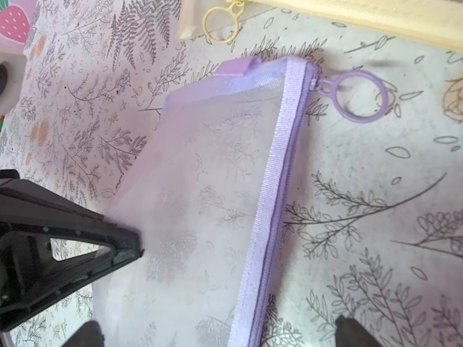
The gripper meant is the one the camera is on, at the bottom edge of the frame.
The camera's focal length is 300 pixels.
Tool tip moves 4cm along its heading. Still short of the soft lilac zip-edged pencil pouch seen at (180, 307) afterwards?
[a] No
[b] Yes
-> b
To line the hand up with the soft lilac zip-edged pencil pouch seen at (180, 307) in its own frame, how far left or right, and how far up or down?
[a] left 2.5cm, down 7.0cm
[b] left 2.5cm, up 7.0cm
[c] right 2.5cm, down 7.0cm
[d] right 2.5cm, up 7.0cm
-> a
